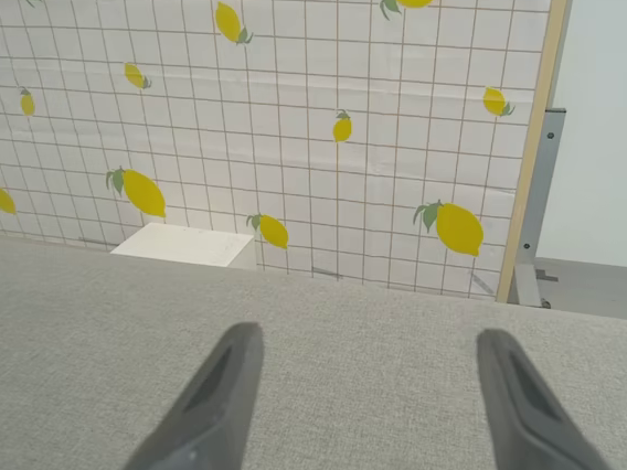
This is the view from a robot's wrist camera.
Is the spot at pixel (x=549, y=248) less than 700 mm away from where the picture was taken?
no
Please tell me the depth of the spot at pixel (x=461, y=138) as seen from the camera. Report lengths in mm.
That's 845 mm.
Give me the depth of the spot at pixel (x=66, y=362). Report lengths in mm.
About 353 mm.
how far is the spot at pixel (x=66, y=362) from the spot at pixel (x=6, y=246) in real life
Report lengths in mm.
roughly 236 mm
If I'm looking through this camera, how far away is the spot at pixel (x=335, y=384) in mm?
The camera is 330 mm from the spot at pixel (x=335, y=384).
